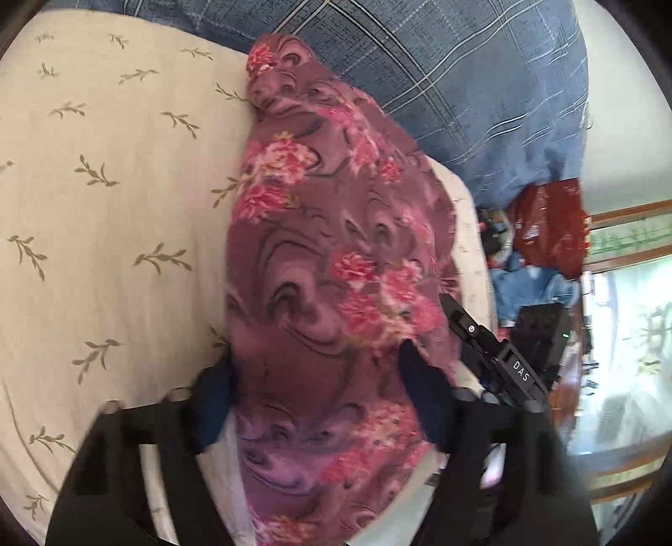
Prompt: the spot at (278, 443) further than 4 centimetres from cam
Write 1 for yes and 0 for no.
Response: 1

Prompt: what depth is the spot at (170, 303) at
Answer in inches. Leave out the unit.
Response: 3.7

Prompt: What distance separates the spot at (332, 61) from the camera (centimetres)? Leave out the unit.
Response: 17.4

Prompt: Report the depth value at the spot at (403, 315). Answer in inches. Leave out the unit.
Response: 4.8

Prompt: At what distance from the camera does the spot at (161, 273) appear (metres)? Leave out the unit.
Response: 0.092

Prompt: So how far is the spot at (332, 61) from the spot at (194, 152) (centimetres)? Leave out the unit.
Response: 16.3

